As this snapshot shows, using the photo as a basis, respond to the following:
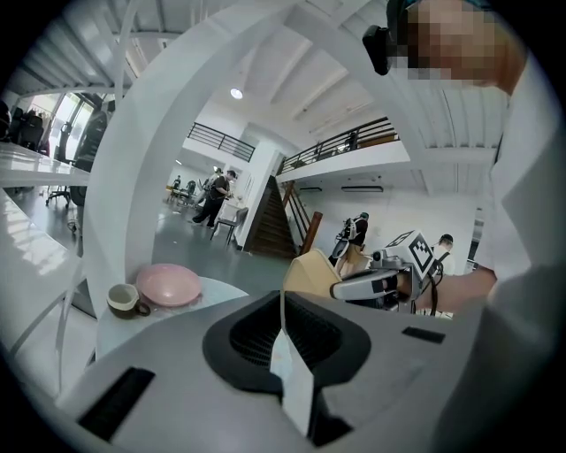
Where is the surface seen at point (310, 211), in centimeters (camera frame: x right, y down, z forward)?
(100.5, -49.6, 467.1)

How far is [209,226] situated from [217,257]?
146.9 cm

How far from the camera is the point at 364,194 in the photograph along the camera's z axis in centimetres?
316.1

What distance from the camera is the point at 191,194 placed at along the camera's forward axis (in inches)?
172.28

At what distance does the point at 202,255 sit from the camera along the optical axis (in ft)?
5.683

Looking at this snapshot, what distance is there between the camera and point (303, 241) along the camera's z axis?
3.110 m

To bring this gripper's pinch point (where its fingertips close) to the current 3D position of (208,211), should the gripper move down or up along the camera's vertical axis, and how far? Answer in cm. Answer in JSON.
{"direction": "up", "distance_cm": 39.0}

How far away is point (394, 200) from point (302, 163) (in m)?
3.208

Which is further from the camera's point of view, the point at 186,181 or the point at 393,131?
the point at 186,181

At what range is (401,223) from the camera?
2301 millimetres

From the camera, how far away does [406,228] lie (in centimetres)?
220.6

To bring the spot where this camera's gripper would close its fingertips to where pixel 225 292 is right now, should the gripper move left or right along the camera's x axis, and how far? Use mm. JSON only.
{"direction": "left", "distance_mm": 270}

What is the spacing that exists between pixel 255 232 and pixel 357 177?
9.195 ft

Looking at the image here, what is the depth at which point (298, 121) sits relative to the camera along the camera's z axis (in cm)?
515.6

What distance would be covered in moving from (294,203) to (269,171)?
1.765m

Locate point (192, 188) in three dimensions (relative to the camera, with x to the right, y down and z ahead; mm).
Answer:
(-3453, -1453, 4467)

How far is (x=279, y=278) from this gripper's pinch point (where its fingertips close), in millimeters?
1998

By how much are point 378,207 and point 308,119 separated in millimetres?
4752

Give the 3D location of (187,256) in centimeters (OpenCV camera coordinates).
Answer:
(-125.5, 40.3, 154.0)

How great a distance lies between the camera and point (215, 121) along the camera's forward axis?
4176 millimetres

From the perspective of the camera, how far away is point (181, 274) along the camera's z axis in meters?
0.487

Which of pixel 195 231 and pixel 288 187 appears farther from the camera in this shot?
pixel 288 187

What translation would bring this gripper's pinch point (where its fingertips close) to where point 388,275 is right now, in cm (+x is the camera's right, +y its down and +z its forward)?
(15.2, 2.2, 5.4)

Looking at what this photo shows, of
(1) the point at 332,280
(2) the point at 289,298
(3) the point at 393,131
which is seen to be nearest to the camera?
(2) the point at 289,298

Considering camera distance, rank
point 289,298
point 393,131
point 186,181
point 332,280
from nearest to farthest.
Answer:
point 289,298 < point 332,280 < point 393,131 < point 186,181

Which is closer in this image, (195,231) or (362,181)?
(195,231)

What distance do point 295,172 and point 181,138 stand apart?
4.425m
